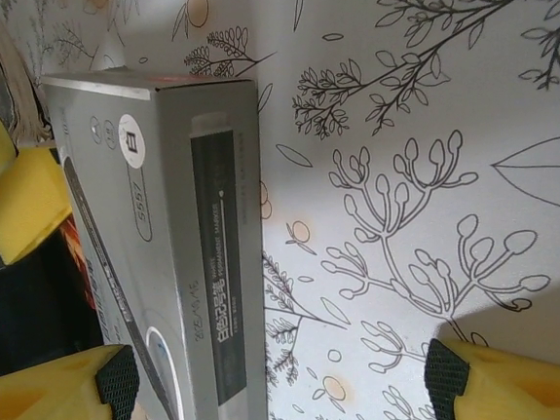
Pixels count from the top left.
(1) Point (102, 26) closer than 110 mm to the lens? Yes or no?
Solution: No.
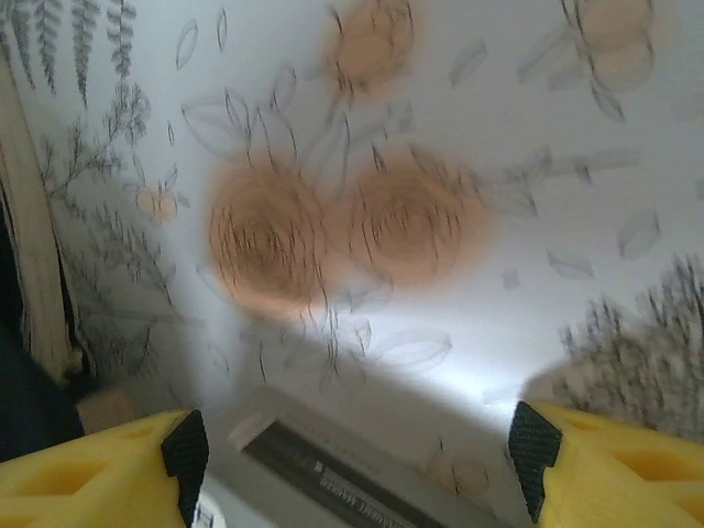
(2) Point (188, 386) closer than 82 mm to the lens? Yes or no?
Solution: No.
